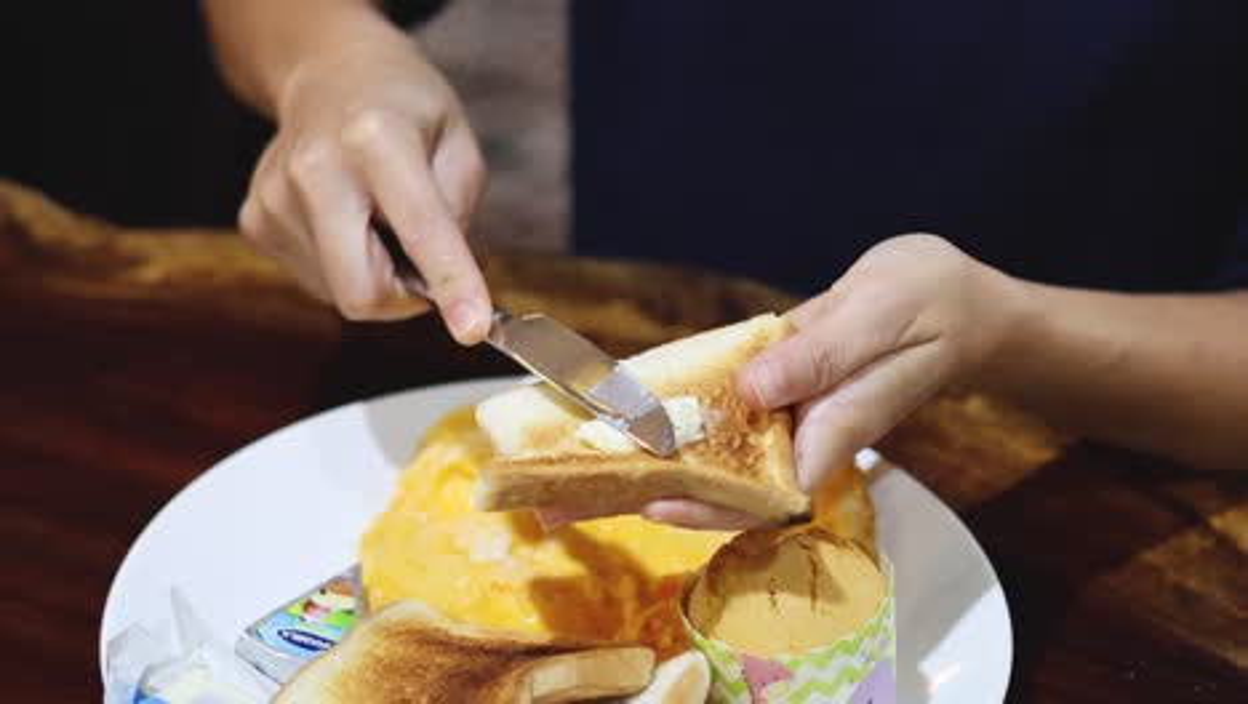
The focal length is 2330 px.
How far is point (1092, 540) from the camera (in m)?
0.872
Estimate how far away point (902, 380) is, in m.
0.786
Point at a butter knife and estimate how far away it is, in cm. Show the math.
Position in the image: (564, 364)
Edges: (374, 228), (676, 444)
Size in pixels = sqrt((676 - 374)**2 + (444 - 228)**2) = 371 px
True size ~ 12.4 cm
Distance from the camera = focal length * true size / size in pixels = 2330 * 12.4 / 371 = 77.9 cm
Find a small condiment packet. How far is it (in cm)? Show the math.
Position in the image: (302, 628)
Edges: (252, 665), (358, 585)
Size in pixels = sqrt((358 - 252)**2 + (665 - 585)**2) = 133 px
True size ~ 4.6 cm
Distance from the camera = focal length * true size / size in pixels = 2330 * 4.6 / 133 = 80.6 cm
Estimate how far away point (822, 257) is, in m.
1.099
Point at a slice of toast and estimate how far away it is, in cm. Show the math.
Position in the image: (636, 473)
Edges: (481, 470), (790, 417)
Size in pixels = sqrt((790 - 481)**2 + (470 - 417)**2) = 314 px
True size ~ 10.1 cm
Distance from the camera = focal length * true size / size in pixels = 2330 * 10.1 / 314 = 74.9 cm
